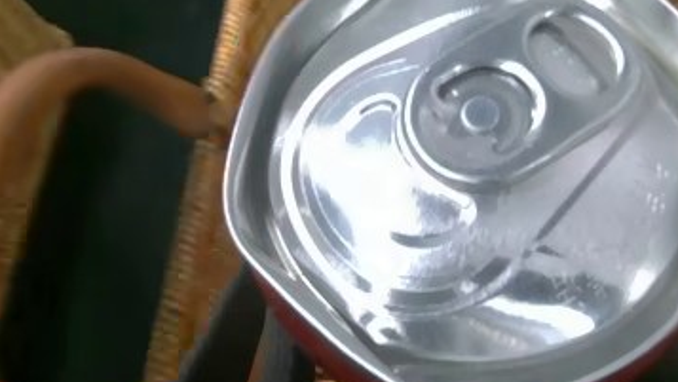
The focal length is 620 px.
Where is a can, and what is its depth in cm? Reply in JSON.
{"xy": [487, 152], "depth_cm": 8.6}
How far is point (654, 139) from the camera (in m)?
0.09
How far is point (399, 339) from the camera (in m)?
0.08
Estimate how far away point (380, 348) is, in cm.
8.2
